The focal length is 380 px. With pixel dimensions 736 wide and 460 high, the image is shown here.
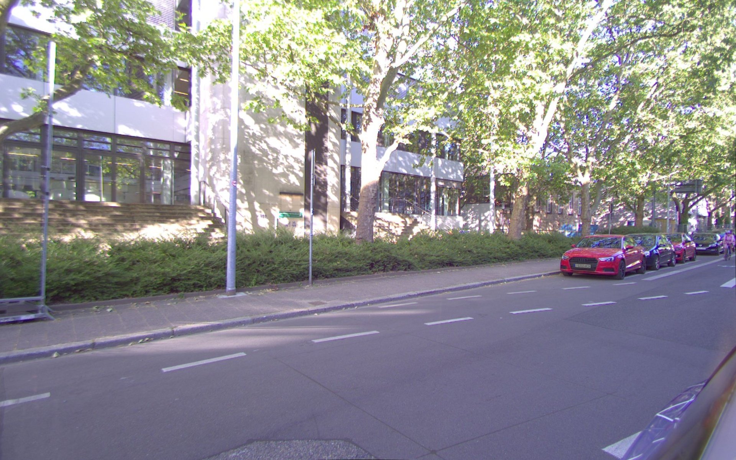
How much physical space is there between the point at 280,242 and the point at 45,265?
5.33 meters

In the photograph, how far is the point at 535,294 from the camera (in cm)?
890

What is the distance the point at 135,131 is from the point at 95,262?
13495 mm

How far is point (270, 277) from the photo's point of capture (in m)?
8.95

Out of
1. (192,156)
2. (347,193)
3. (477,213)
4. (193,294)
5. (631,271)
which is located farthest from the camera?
(477,213)

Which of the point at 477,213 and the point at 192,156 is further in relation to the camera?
the point at 477,213

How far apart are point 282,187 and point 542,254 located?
12.4 m

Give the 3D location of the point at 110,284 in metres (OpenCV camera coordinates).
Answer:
(-4.58, 1.03, 6.92)

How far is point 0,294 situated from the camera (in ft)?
19.5

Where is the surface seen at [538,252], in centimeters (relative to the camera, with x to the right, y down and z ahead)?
(791, 114, 1713)

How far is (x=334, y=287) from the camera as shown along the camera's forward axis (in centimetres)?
896

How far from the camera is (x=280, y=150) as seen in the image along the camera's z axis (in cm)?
1770

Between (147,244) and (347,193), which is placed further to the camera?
(347,193)

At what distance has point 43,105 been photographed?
7.02 m

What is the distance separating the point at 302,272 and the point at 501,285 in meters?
5.52

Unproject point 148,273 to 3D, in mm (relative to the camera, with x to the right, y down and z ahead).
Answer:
(-4248, 913, 7520)

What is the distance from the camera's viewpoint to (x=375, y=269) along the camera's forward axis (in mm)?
11018

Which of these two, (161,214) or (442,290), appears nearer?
(442,290)

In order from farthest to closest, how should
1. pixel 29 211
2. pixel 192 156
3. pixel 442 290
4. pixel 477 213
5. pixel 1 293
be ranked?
1. pixel 477 213
2. pixel 192 156
3. pixel 29 211
4. pixel 442 290
5. pixel 1 293

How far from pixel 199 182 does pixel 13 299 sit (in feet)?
39.3

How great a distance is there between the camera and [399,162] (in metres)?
29.5

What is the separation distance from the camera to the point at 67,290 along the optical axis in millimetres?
6516

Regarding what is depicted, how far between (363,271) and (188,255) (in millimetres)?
4468
